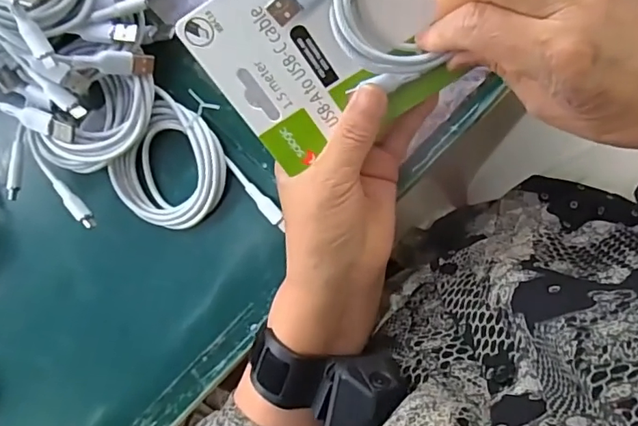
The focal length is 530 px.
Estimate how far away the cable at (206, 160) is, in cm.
36.5
